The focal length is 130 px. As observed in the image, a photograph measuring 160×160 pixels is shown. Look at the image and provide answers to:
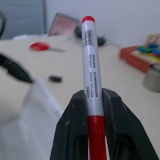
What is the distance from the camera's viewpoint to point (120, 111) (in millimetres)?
69

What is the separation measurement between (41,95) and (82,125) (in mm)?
175

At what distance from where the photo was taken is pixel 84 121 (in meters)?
0.065

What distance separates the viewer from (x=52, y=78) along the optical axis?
0.408 m

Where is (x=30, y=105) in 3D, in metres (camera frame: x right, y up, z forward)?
(-0.098, -0.051, 0.267)

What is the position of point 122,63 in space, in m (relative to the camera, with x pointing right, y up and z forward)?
(0.191, 0.072, 0.595)

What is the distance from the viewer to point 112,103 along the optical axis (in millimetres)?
74

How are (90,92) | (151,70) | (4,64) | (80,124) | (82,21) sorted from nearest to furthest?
(80,124)
(90,92)
(82,21)
(4,64)
(151,70)

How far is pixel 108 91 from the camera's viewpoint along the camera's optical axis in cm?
9.0

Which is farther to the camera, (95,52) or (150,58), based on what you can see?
(150,58)

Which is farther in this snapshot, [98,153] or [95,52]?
[95,52]

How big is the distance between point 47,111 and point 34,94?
54mm

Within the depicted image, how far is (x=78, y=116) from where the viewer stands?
0.222ft

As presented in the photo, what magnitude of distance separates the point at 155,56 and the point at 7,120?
0.532 m

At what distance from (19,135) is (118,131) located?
0.802 feet

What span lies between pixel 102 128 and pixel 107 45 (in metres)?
0.743

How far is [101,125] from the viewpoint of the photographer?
3.20 inches

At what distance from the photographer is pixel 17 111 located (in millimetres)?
296

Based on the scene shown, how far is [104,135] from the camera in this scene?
81 mm

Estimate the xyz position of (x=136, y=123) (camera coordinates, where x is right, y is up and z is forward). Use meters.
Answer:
(0.027, -0.021, 0.064)

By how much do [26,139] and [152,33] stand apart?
26.13 inches

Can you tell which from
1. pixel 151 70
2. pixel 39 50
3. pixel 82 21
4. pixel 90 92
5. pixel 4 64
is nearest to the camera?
pixel 90 92

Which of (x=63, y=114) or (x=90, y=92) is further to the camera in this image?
(x=90, y=92)
